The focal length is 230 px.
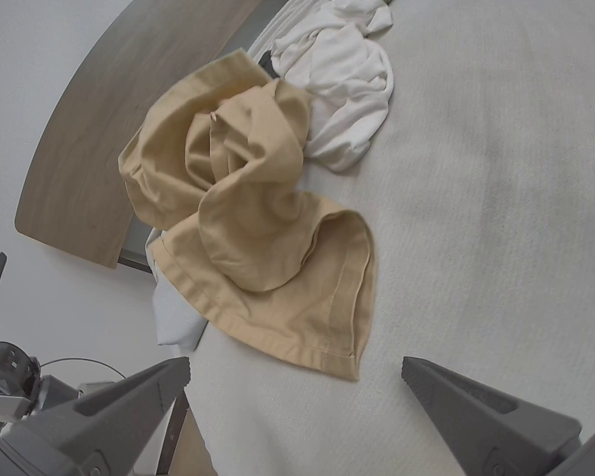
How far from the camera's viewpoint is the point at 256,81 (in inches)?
6.90

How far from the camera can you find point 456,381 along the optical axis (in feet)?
0.195

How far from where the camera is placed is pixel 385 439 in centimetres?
8.3

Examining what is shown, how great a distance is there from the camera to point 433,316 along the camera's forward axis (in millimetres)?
95

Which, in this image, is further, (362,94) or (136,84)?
(136,84)

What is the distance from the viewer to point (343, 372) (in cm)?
11.0

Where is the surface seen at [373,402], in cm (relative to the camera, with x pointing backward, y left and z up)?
(-9.6, -3.9, -8.2)

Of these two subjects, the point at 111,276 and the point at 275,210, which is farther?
the point at 111,276

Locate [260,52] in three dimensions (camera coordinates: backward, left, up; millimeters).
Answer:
(-543, 103, 527)

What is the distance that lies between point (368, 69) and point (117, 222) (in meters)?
0.784

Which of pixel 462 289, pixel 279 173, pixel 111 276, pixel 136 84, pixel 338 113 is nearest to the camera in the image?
pixel 462 289

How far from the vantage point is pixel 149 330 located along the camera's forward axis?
79.7cm

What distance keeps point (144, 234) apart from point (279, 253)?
0.792 metres

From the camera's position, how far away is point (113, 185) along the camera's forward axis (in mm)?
589

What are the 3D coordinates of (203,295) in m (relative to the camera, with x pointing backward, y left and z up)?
(-0.155, 0.067, -0.041)

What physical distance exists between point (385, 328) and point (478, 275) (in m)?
0.053

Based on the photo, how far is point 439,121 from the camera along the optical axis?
0.123 m

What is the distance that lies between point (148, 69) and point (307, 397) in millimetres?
919

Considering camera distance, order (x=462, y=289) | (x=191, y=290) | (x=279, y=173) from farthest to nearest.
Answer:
1. (x=191, y=290)
2. (x=279, y=173)
3. (x=462, y=289)

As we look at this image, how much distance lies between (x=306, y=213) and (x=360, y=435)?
0.132m

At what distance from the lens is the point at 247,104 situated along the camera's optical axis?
0.123 m

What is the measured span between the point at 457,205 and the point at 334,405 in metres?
0.127
